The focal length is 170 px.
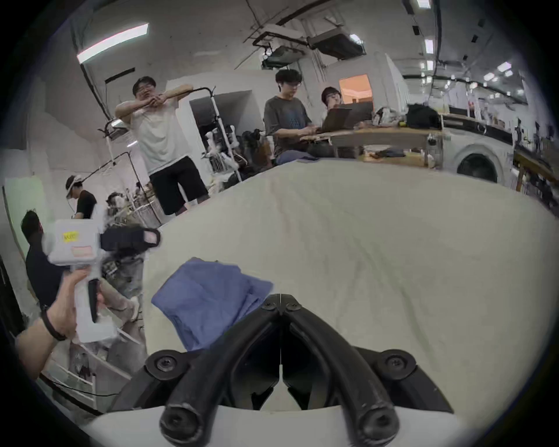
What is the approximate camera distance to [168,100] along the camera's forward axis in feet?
2.91

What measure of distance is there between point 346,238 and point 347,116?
1.22 metres

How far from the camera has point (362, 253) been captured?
0.931 feet

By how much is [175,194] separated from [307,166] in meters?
1.12

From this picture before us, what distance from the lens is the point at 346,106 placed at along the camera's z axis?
105.3cm

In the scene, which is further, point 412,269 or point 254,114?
point 254,114

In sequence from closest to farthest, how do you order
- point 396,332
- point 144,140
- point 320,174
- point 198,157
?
point 396,332, point 320,174, point 144,140, point 198,157

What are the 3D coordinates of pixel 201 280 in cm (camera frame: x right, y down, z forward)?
(-13.8, 10.1, 26.2)

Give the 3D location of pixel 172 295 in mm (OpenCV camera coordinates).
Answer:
(-187, 125, 233)

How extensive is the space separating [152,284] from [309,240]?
0.42 m

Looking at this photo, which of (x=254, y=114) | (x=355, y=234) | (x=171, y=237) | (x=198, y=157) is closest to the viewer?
(x=355, y=234)

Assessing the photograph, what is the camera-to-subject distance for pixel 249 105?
4.12m

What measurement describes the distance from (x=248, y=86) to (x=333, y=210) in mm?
5144

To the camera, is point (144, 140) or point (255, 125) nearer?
point (144, 140)

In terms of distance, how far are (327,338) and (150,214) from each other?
12.921 ft

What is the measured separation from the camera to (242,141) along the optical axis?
432.6cm

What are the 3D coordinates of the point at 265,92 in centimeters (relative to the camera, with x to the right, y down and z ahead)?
(-41.7, -398.0, 398.0)

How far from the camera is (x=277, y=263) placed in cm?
32.1

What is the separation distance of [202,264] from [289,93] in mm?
1572

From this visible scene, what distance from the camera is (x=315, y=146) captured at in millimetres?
1405

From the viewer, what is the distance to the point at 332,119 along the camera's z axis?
1.00 m

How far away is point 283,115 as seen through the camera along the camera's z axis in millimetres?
1293
